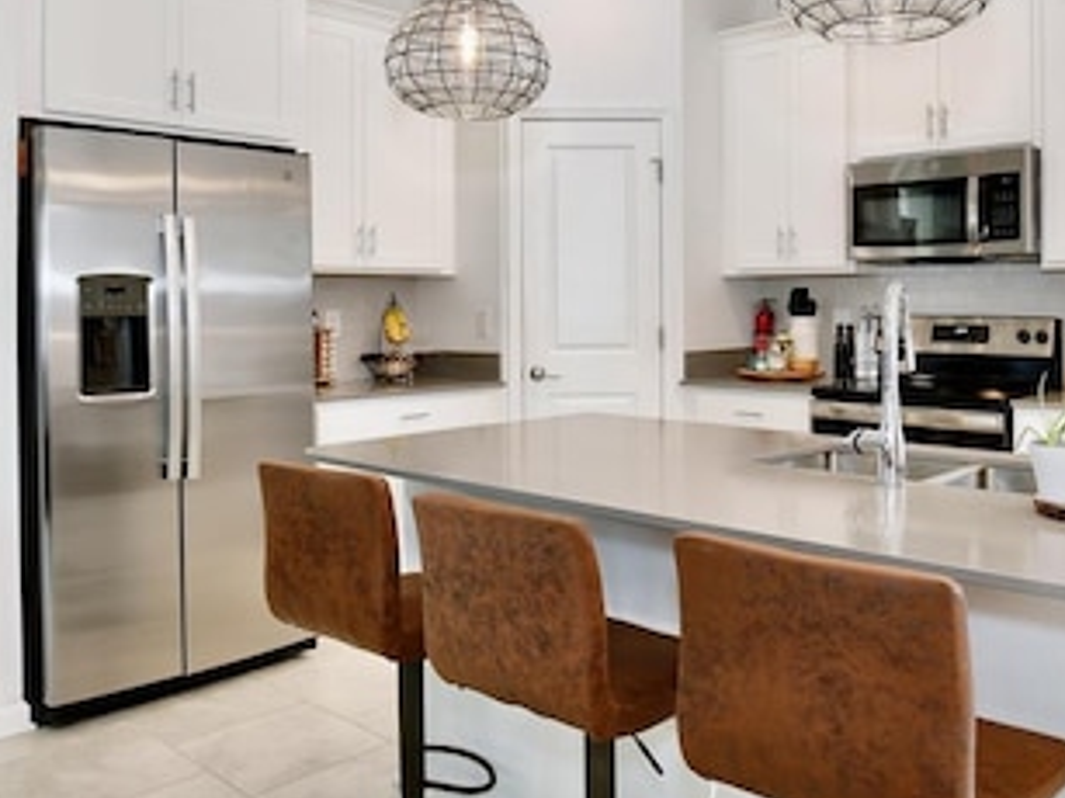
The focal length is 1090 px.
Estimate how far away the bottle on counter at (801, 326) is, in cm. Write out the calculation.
Opposite edges: (802, 285), (805, 377)
Physical span ≈ 41.6 cm
Span in pixels = √((805 − 802)² + (377 − 285)²) = 92 px
Depth = focal length × physical span ÷ span in pixels = 1090 × 41.6 ÷ 92 = 492.9 cm
